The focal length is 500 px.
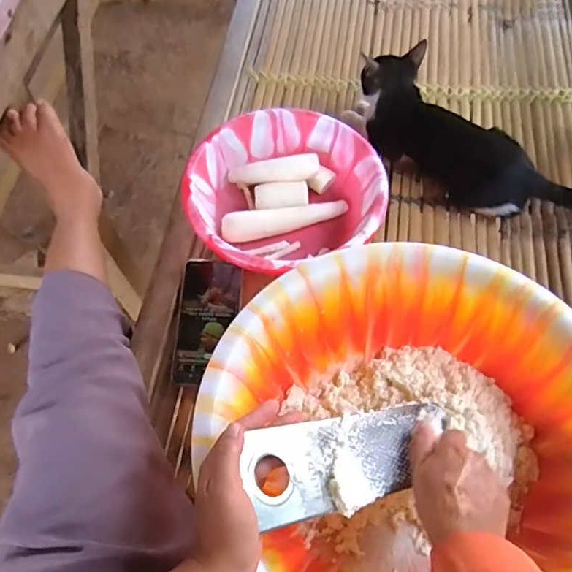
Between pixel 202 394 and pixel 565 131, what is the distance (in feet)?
2.258

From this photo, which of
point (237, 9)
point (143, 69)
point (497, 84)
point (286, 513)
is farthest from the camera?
point (143, 69)

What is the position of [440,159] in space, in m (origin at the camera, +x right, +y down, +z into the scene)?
(0.227, -0.186, 0.751)

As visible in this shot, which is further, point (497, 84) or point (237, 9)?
point (237, 9)

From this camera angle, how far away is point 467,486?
1.333 ft

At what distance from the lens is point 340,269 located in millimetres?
526

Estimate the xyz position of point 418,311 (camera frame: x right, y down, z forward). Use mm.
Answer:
(154, 30, 585)

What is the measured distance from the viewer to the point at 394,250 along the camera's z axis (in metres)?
0.528

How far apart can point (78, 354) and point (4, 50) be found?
378 mm

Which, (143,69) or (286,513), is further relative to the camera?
(143,69)

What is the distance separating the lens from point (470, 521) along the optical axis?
1.268 ft

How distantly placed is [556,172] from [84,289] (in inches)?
26.72

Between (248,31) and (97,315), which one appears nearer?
(97,315)

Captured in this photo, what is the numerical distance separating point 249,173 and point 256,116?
0.254 feet

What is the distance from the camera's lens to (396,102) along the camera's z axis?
731 mm

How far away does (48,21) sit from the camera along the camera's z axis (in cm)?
67.1

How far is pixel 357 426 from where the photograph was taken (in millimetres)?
461

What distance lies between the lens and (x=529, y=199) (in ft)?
2.345

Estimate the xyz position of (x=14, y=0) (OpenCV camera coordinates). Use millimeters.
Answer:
(-328, -344, 599)

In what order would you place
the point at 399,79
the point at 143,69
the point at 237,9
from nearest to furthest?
the point at 399,79, the point at 237,9, the point at 143,69

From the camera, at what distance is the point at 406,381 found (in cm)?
56.5

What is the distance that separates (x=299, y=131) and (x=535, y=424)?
479 millimetres

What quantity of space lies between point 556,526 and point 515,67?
0.726m
